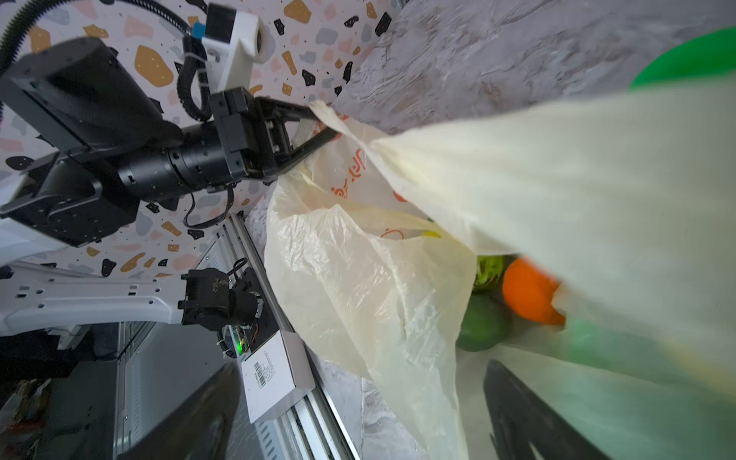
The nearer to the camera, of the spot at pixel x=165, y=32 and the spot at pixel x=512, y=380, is the spot at pixel x=512, y=380.
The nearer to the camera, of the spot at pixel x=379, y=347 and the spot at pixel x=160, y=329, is the spot at pixel x=379, y=347.
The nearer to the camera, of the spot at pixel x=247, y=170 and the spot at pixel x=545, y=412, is the spot at pixel x=545, y=412.
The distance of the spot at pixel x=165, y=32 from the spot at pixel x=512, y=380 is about 0.713 m.
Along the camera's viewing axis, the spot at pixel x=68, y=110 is 0.177 m out.
